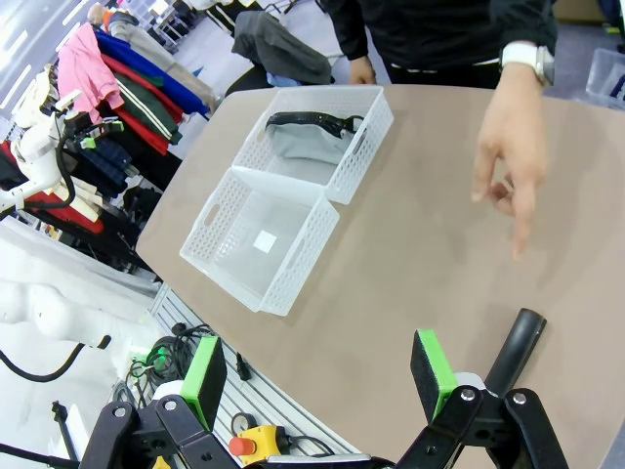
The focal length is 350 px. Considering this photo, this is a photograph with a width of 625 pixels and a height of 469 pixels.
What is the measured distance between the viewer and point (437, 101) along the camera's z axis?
0.577 meters

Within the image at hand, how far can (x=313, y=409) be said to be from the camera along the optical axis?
47.0cm

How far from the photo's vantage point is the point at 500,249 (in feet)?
1.369

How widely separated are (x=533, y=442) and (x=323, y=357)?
0.448 metres

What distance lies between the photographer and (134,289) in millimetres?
2172

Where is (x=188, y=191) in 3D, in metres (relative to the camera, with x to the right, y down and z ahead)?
(-0.350, -0.142, 0.956)

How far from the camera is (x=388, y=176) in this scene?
0.574 meters

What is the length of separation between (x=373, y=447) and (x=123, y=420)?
1.320 ft

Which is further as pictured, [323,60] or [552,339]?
[323,60]

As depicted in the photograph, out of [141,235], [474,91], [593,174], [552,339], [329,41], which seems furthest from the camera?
[329,41]

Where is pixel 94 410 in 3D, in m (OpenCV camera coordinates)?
(-1.330, 1.029, 1.696)

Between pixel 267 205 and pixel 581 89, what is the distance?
1.640 metres

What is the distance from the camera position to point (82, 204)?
1690mm

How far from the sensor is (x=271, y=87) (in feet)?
6.973

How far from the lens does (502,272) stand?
0.404m

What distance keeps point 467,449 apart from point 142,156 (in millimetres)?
2144

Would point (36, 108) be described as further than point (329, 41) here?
No

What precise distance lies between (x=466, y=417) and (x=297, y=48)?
2235 millimetres

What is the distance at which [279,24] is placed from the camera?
6.132 ft

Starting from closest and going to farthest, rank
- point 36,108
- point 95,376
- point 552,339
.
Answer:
point 552,339 < point 36,108 < point 95,376

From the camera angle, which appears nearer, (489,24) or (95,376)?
(489,24)

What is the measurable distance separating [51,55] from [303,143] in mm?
6795

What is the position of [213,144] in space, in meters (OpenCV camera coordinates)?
(-0.293, -0.286, 0.992)
